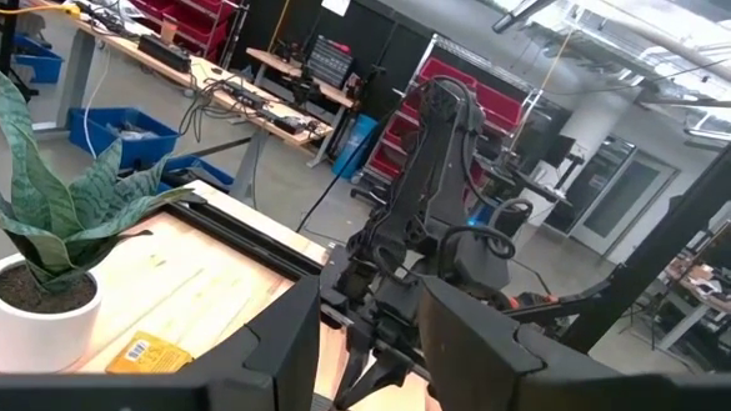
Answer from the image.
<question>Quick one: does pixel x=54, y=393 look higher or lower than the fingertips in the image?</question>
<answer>lower</answer>
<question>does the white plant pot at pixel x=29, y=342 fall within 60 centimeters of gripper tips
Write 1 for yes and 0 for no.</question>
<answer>1</answer>
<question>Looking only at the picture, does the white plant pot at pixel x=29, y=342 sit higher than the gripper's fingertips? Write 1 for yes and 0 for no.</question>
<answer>0</answer>
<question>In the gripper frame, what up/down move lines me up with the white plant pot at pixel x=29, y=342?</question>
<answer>down by 16.3 centimeters</answer>
